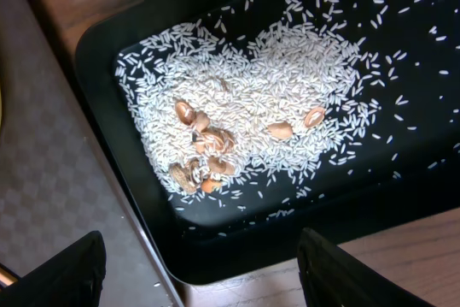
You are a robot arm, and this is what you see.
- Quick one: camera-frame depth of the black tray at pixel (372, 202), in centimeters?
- 20.9 centimeters
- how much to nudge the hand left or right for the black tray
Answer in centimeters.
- 13.3 centimeters to the right
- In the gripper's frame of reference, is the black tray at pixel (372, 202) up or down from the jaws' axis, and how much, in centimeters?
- 5.0 centimeters down
